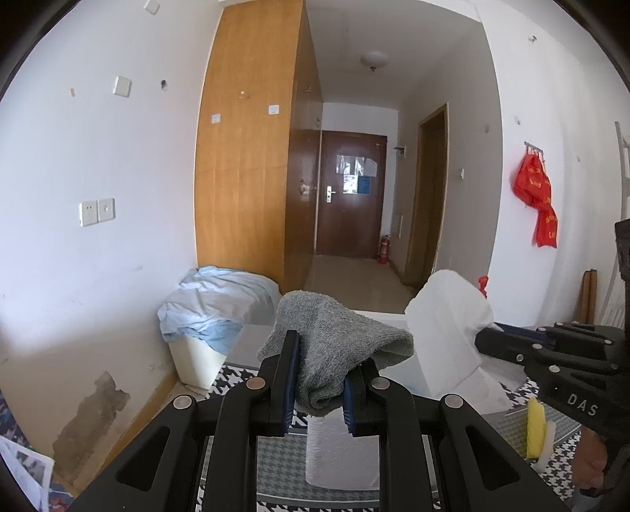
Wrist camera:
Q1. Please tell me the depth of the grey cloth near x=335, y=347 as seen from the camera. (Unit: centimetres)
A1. approx. 8.7 centimetres

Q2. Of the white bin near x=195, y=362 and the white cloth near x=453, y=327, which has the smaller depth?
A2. the white cloth

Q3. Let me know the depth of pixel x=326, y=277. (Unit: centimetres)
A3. approx. 304.3 centimetres

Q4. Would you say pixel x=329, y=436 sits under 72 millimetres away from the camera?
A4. no

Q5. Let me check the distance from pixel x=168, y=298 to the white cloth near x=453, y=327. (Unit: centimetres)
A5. approx. 129.6 centimetres

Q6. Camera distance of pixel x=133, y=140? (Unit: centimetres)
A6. approx. 69.4 centimetres

